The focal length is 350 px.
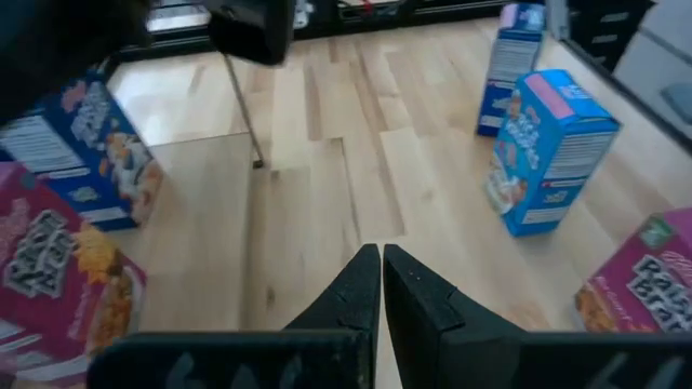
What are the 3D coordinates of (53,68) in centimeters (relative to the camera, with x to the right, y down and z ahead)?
(-10.8, -4.7, 12.7)

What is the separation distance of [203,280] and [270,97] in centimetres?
31.3

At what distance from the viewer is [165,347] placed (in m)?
0.035

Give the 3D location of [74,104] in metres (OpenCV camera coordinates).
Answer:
(-0.187, -0.064, 0.235)

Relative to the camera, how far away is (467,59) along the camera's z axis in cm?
53.3

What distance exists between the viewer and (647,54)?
233.0cm

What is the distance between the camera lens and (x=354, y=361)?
0.036 m

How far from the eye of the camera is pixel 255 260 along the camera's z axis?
32.2cm

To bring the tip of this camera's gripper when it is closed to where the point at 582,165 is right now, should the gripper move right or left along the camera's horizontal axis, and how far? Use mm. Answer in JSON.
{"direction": "right", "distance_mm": 160}

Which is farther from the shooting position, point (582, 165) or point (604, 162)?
point (604, 162)

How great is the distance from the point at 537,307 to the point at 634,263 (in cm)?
8.9

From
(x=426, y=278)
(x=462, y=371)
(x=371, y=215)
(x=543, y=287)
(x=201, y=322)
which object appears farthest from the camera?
(x=371, y=215)

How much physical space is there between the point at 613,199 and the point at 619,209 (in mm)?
12

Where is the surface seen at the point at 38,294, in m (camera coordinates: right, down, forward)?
(-0.152, 0.047, 0.170)

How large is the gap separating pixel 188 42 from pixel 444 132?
0.470 metres

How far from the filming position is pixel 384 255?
97 millimetres

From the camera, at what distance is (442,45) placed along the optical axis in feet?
1.859

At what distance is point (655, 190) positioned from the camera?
342mm

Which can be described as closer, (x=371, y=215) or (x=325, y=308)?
(x=325, y=308)

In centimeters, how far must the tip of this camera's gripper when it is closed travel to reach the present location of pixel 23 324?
17.2

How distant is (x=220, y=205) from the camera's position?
310 millimetres

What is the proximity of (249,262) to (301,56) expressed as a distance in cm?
38.5

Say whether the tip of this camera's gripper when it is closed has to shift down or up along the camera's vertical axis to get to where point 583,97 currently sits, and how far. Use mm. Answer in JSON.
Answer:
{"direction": "up", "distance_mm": 89}

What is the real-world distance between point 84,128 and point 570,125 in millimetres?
331

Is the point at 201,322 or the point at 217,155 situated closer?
the point at 201,322

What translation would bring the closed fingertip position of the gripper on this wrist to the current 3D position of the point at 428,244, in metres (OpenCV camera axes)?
(0.063, 0.024, 0.211)

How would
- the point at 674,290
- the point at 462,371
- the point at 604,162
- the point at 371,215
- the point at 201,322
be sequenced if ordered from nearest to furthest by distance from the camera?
the point at 462,371 < the point at 674,290 < the point at 201,322 < the point at 371,215 < the point at 604,162
